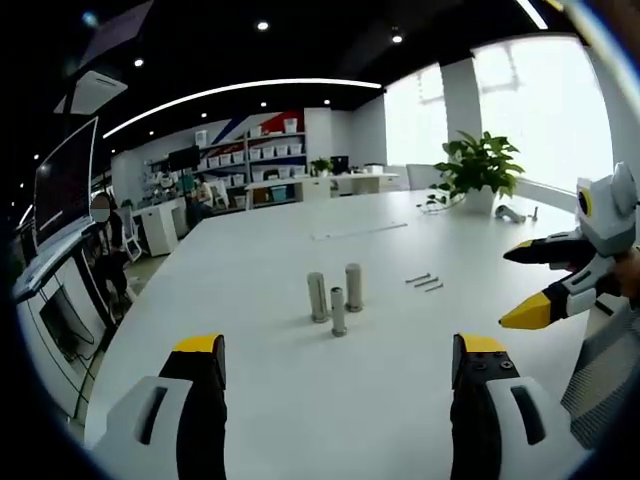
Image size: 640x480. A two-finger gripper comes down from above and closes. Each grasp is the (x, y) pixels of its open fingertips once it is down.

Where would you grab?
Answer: [[301, 303], [330, 289]]

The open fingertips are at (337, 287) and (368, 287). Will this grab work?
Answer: Yes

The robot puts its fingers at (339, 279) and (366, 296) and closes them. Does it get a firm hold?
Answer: Yes

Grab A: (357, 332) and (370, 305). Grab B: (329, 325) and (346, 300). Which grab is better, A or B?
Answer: B

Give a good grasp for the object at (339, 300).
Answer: [[322, 313], [353, 311]]

